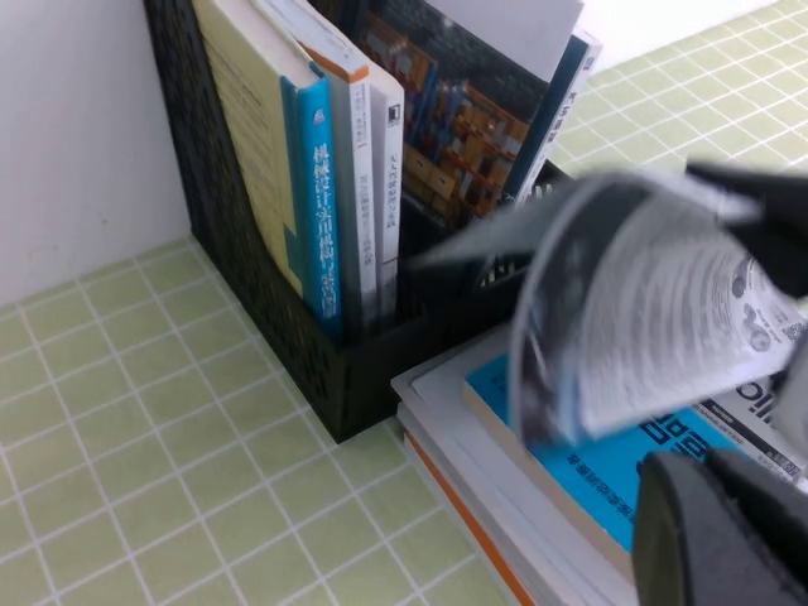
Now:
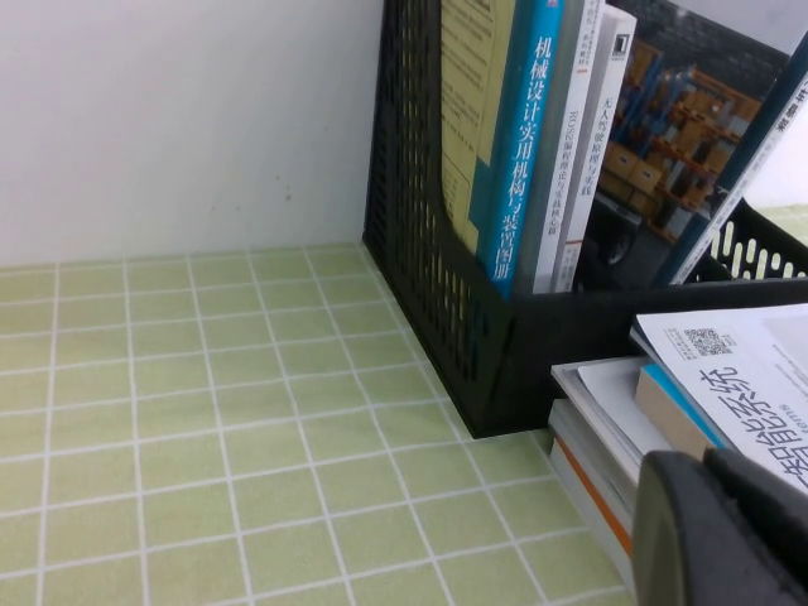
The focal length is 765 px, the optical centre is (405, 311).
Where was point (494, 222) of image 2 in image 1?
[313, 280]
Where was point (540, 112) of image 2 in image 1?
[332, 196]
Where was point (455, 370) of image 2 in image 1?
[309, 384]
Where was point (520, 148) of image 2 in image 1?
[321, 227]
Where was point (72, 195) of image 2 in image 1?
out of view
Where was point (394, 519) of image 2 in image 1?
[283, 550]
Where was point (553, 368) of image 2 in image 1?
[392, 381]
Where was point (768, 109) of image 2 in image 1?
[536, 132]
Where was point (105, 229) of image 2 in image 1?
out of view
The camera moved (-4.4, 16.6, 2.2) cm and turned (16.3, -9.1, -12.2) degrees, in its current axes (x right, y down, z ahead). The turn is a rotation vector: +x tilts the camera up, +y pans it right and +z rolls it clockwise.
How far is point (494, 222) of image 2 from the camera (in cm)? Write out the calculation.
Same point in image 1: (313, 280)
Lens distortion: small
Corrected for the turn = (313, 280) rotated by (-16.3, 9.1, 12.2) degrees = (419, 493)
Disparity in y = 493 - 222 = 271 px
Pixels from centre = 493 - 311 = 182 px
Depth = (focal length × move down - pixels from centre × move ahead) / disparity = (765 × 16.6 - 182 × 2.2) / 271 = (12699 - 400.4) / 271 = 12298.6 / 271 = 45.4 cm
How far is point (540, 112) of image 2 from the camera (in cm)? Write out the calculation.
Same point in image 1: (332, 196)
Lens distortion: small
Corrected for the turn = (332, 196) rotated by (-16.3, 9.1, 12.2) degrees = (456, 414)
Disparity in y = 414 - 112 = 302 px
Pixels from centre = 414 - 311 = 103 px
Depth = (focal length × move down - pixels from centre × move ahead) / disparity = (765 × 16.6 - 103 × 2.2) / 302 = (12699 - 226.6) / 302 = 12472.4 / 302 = 41.3 cm
